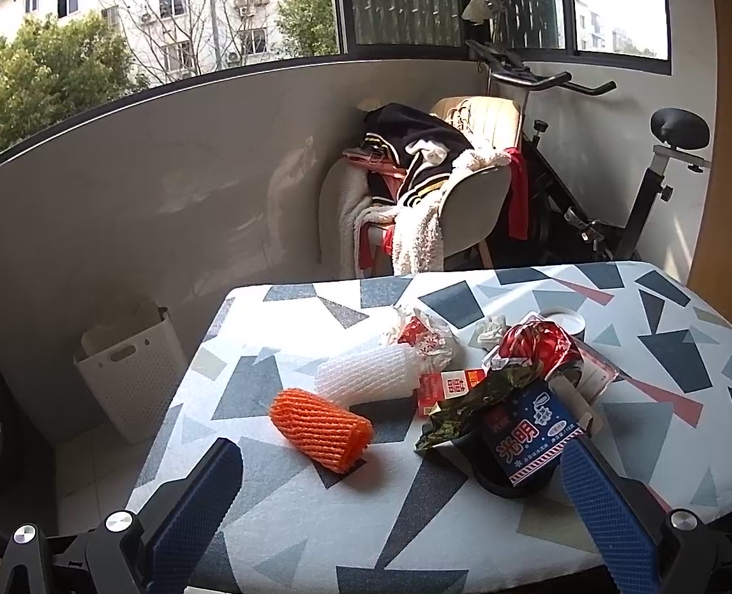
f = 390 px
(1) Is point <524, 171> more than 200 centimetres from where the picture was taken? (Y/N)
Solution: N
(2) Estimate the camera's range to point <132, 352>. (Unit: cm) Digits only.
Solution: 99.2
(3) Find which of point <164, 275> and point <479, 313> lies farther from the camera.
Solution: point <164, 275>
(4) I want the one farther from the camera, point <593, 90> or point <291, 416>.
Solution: point <593, 90>
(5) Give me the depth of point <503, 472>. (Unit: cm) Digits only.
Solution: 34.9
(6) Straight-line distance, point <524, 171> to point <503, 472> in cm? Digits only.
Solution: 104.9
